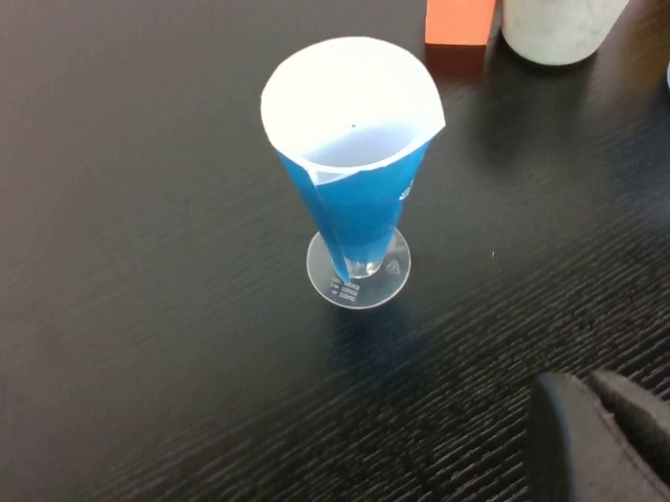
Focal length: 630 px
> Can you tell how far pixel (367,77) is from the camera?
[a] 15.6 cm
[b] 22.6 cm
[b] 22.6 cm
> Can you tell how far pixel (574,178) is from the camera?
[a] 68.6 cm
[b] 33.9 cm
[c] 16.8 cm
[b] 33.9 cm
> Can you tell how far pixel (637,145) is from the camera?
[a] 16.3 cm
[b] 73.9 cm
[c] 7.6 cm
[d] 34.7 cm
[d] 34.7 cm
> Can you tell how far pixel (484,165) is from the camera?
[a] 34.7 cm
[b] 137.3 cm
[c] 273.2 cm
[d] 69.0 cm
[a] 34.7 cm
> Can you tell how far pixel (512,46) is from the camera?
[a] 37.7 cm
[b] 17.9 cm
[a] 37.7 cm
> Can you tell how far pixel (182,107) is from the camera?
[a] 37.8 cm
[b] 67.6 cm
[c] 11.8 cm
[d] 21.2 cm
[a] 37.8 cm
